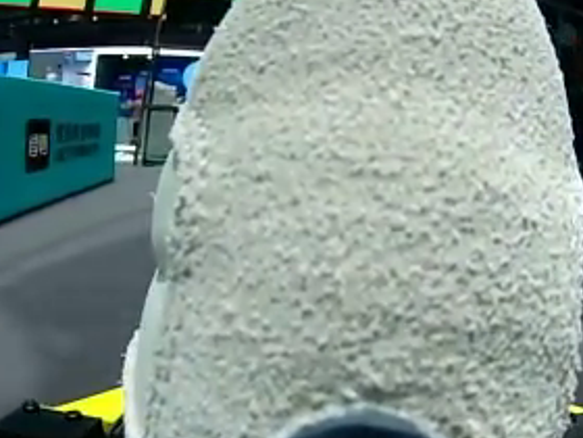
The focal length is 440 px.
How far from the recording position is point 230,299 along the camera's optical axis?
0.054 metres

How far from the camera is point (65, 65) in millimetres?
4852

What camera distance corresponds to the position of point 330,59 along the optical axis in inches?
2.29

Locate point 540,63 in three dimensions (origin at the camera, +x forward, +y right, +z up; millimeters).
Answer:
(58, 38, 25)

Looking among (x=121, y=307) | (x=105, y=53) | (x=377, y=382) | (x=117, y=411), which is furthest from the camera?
(x=105, y=53)

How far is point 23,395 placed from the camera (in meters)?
0.135

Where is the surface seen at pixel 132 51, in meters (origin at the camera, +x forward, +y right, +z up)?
(4.829, -1.960, 2.011)

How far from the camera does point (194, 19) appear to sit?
96.23 inches

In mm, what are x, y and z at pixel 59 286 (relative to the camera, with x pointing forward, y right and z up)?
(240, -142, -40)

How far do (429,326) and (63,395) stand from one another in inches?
5.82

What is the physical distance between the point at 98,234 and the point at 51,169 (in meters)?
0.160

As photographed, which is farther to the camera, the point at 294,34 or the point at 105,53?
the point at 105,53

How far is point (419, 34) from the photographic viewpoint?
57mm

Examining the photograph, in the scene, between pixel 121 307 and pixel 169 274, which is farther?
pixel 121 307

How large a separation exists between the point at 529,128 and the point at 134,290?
0.790 ft

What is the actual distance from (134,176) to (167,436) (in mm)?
743

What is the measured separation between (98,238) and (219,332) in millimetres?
336

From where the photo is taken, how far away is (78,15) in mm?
4725

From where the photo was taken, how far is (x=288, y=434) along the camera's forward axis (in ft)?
0.158

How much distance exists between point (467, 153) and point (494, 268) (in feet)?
0.050

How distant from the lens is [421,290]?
50 mm

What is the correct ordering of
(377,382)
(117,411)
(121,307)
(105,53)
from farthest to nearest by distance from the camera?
(105,53), (121,307), (117,411), (377,382)

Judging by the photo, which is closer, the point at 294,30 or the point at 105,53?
the point at 294,30
